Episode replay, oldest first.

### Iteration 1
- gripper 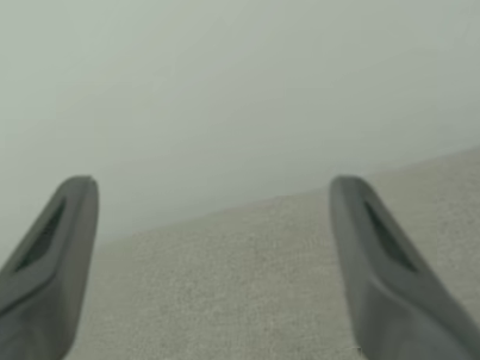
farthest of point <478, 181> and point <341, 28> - Point <341, 28>.
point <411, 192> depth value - 438 mm.

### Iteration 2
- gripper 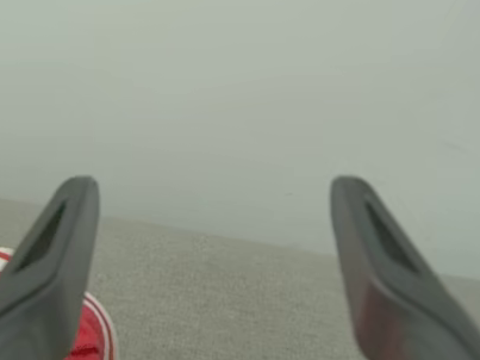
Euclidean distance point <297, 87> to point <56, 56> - 278 mm.
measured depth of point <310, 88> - 642 mm.

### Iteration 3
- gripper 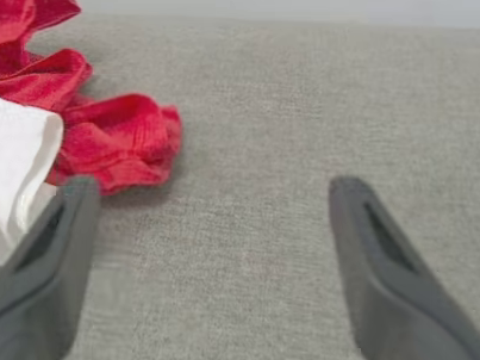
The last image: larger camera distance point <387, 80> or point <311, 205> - Point <387, 80>.
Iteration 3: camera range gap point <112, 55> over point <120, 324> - 160 mm.
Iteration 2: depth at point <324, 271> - 487 mm.
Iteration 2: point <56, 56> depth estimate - 657 mm.
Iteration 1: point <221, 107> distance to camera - 657 mm.
